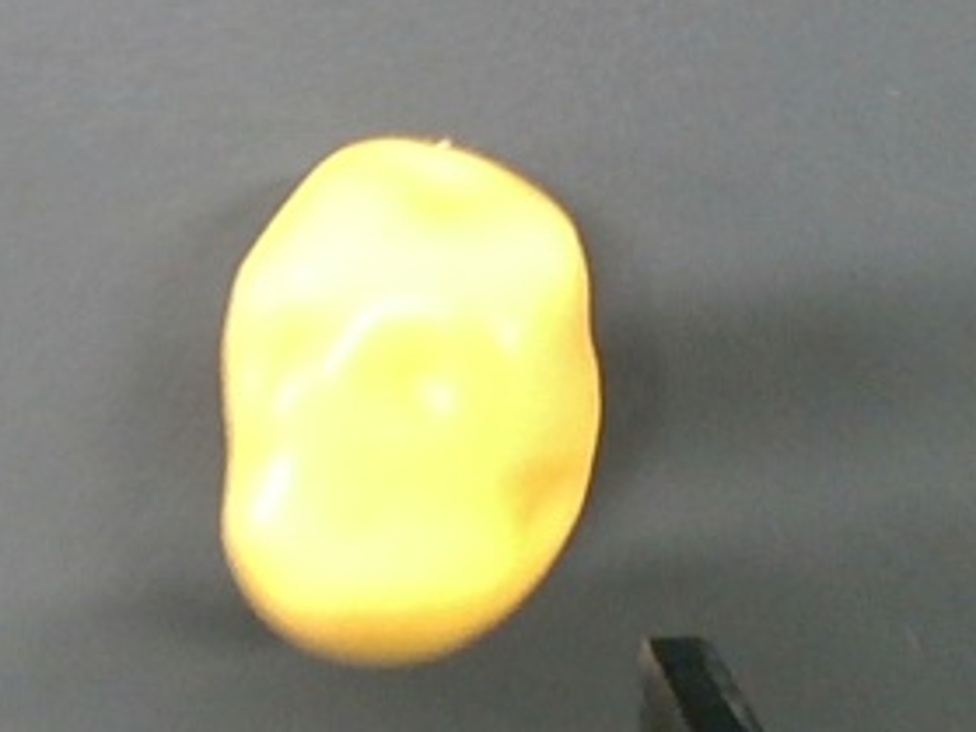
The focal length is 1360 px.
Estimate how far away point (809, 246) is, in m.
0.271
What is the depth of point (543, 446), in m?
0.231
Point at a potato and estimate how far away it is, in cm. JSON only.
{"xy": [414, 404], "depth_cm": 22.5}
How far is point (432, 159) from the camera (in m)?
0.243
